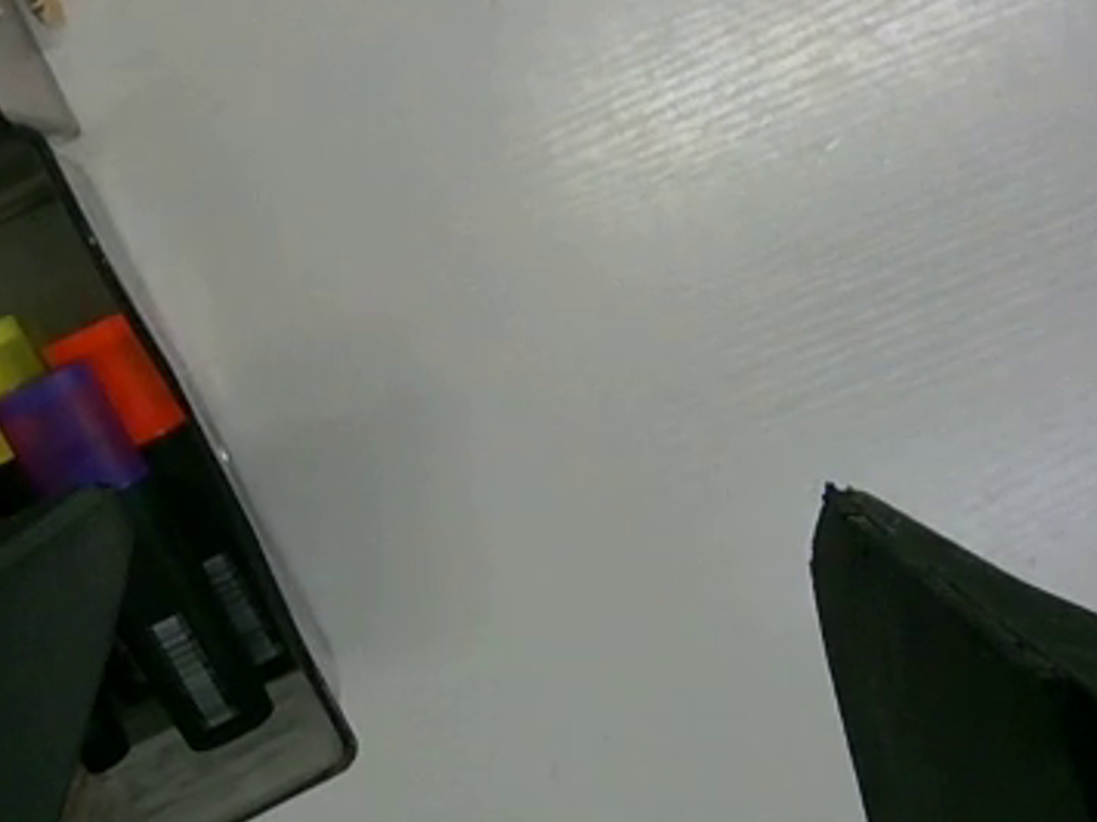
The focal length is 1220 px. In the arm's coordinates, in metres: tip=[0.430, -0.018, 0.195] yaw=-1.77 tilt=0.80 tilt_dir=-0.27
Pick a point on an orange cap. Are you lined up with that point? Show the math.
Orange cap: at (106, 347)
Going straight down, the gripper lands at: (438, 384)
Error right in the picture: about -0.079 m
Error up in the picture: about 0.013 m
Picture right, in the arm's axes = (cos(yaw), sin(yaw)) = (cos(-1.77), sin(-1.77)) = (-0.198, -0.980)
Picture up, in the arm's axes = (-sin(yaw), cos(yaw)) = (0.980, -0.198)
Move = error right * picture right + error up * picture up = -0.079 * (-0.198, -0.980) + 0.013 * (0.980, -0.198) = (0.028, 0.075) m
Goal = tip + move = (0.430, -0.018) + (0.028, 0.075) = (0.458, 0.057) m
Length of the move = sqrt(0.028^2 + 0.075^2) = 0.080 m
Lined up (within 0.02 m)? 0.080 >= 0.02, so no
